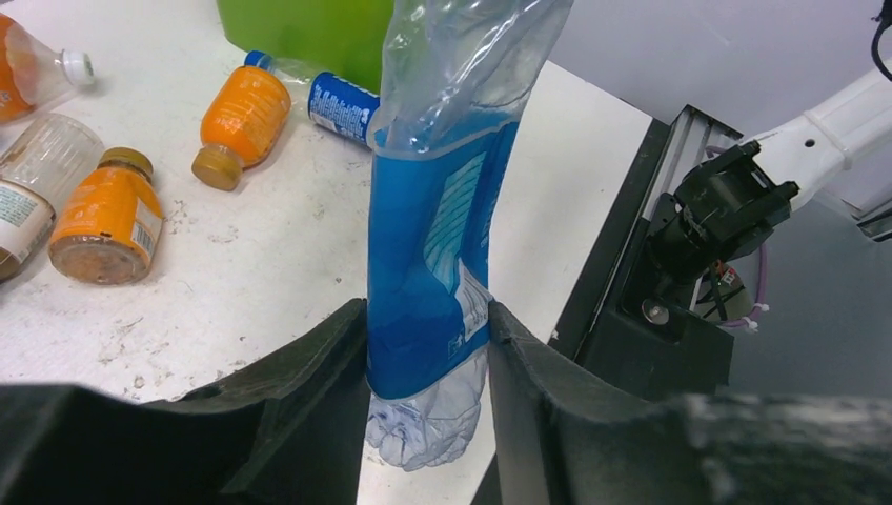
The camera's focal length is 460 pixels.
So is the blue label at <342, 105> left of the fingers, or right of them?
left
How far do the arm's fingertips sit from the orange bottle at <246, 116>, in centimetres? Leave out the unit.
35.9
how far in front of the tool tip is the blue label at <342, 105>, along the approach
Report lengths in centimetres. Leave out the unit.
32.9
